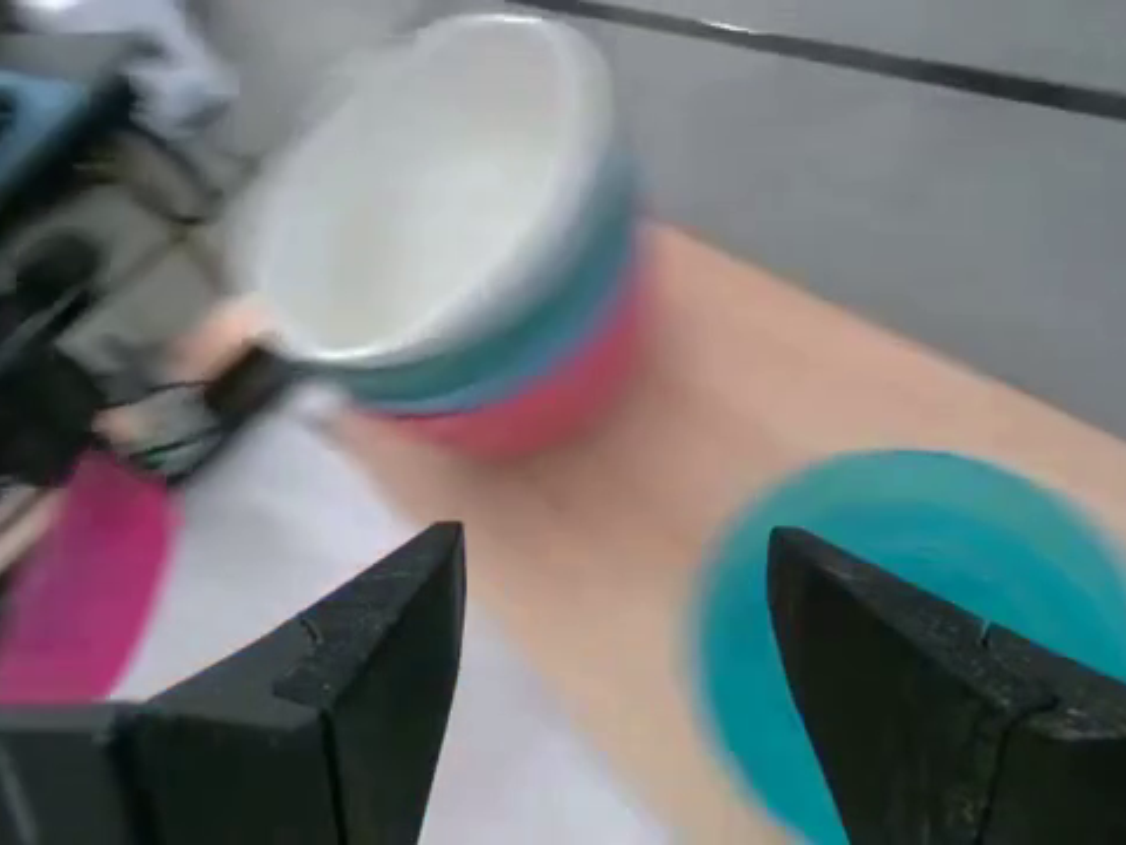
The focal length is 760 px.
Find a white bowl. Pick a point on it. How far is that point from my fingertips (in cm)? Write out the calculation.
Where the fingertips would meet: pixel (625, 552), depth ≈ 10.9 cm
White bowl: pixel (409, 214), depth ≈ 32.3 cm
Ahead = object depth - fingertip depth = 32.3 - 10.9 = 21.4 cm
Right of the fingertips ≈ -7.1 cm
Down from the fingertips ≈ -10.8 cm
Straight-line distance = sqrt(ahead^2 + right^2 + down^2) = sqrt(21.4^2 + (-7.1)^2 + (-10.8)^2) = 25.0 cm
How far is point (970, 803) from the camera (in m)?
0.063
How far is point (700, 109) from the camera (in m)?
1.909
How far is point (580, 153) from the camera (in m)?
0.238
